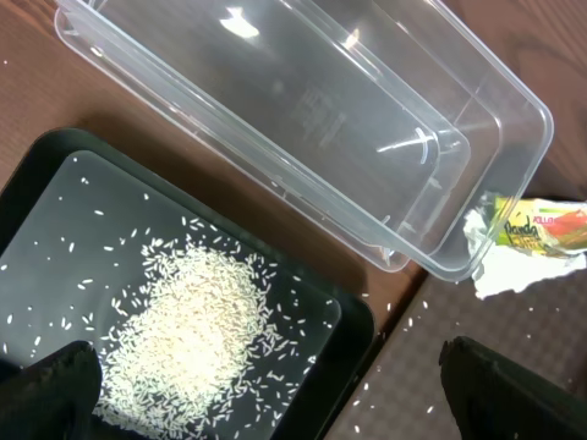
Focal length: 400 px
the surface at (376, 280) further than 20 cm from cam yes
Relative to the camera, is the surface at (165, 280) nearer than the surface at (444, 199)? yes
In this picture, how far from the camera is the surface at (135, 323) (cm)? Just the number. 28.5
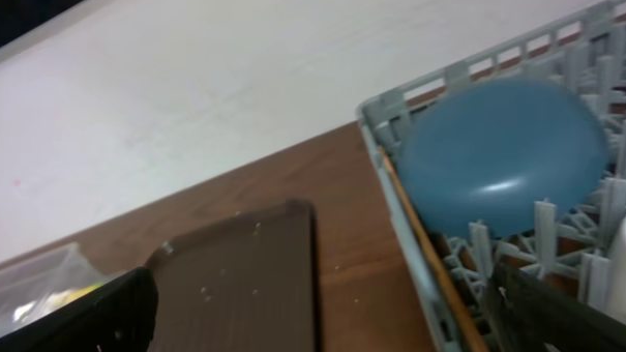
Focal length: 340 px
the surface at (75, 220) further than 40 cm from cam yes
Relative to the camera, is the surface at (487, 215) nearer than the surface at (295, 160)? yes
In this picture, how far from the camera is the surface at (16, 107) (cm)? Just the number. 62.0
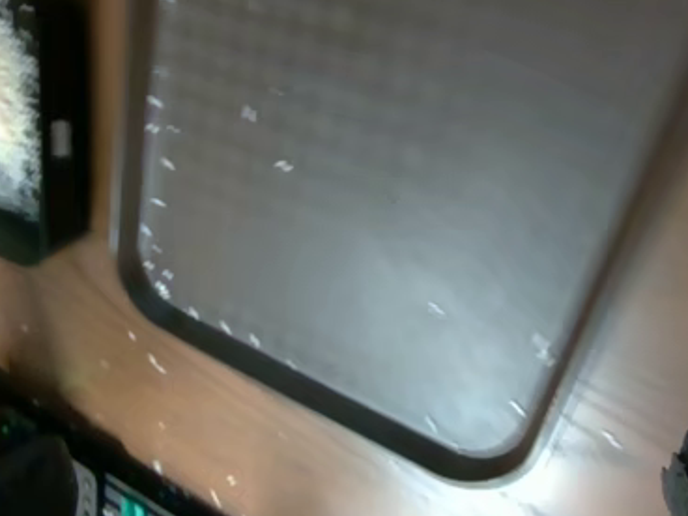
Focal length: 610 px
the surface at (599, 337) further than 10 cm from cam yes
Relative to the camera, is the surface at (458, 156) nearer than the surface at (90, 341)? yes
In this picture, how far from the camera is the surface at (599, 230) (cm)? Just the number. 27.3
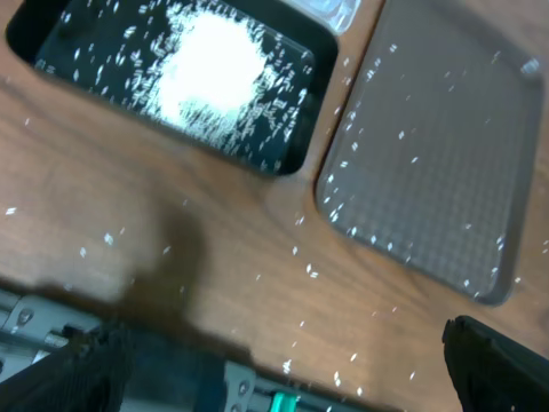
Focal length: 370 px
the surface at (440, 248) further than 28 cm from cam yes
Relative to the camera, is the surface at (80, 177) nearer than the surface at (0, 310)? no
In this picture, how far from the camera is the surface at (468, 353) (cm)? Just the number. 8.0
